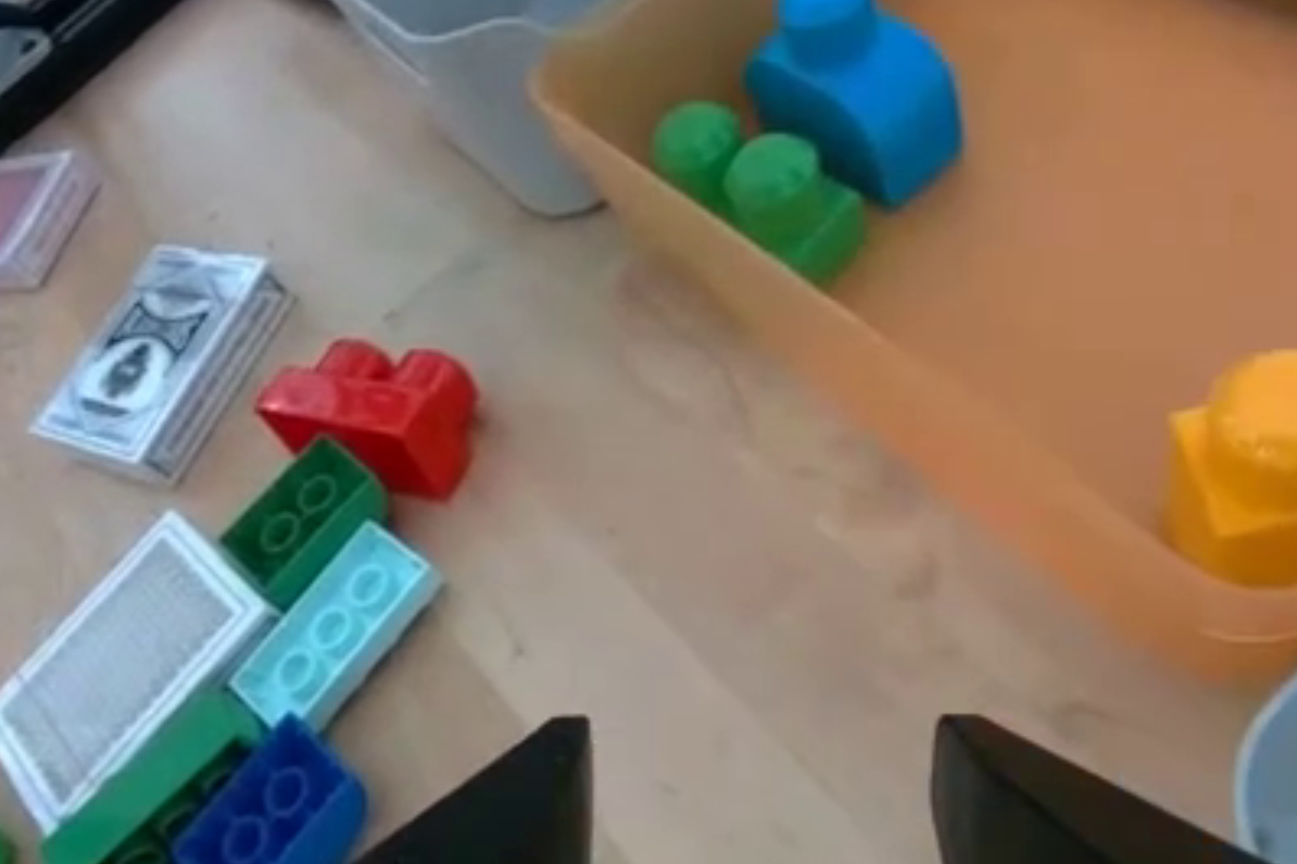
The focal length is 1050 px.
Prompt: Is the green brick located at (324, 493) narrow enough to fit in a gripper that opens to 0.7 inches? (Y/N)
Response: N

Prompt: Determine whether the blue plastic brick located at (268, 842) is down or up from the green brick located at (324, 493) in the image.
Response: Down

